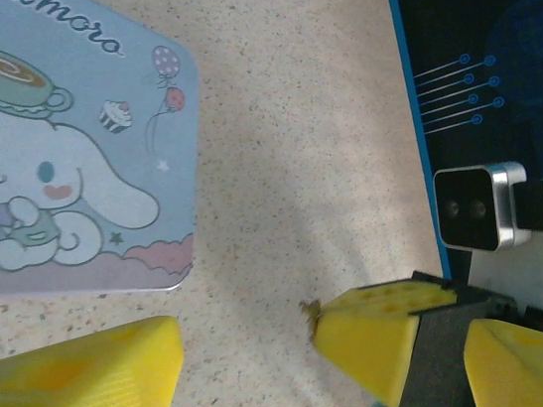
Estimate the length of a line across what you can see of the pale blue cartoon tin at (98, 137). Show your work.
Physical size ≈ 12.7 cm
Opposite edges: (98, 5), (98, 291)
Size in the image = 291 − 5 = 286 px
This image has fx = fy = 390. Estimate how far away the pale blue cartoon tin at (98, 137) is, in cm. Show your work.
Distance from the camera = focal length × physical size ÷ size in the image = 390 × 12.7 ÷ 286 = 17.3 cm
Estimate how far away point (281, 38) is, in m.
0.410
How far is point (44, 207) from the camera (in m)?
0.144
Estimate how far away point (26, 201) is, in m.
0.140
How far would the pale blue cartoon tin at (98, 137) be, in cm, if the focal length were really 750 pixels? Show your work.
Distance from the camera = focal length × physical size ÷ size in the image = 750 × 12.7 ÷ 286 = 33.3 cm
